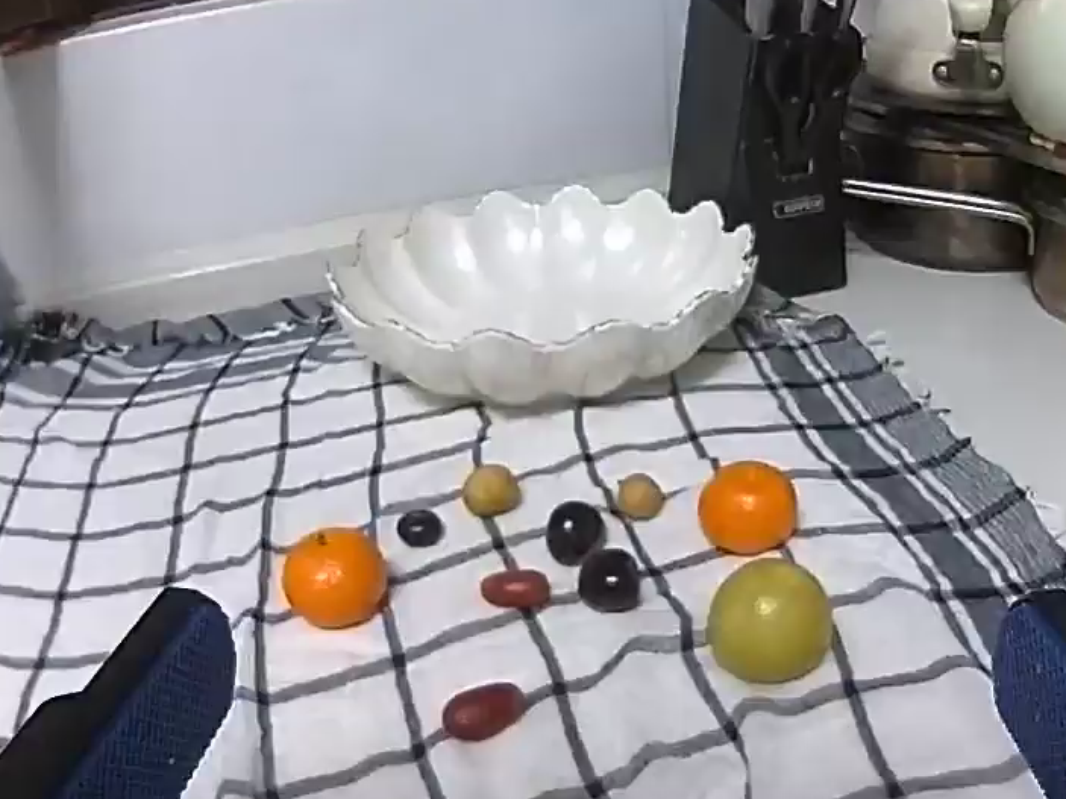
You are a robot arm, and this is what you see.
If you stood in front of the camera, facing it, which way, left or right, would you turn your head to look straight at the tangerine located at [335, 575]? Format: JSON
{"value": "right"}

If image x increased to the left instead, would the x of the green fruit located at [772, 623] minus the x of the tangerine located at [335, 575] be positive or negative? Format: JSON
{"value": "negative"}

If this photo were printed on thin paper, held up to a light and viewed from the back, on which side would the green fruit located at [772, 623] be: right or left? Format: JSON
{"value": "left"}

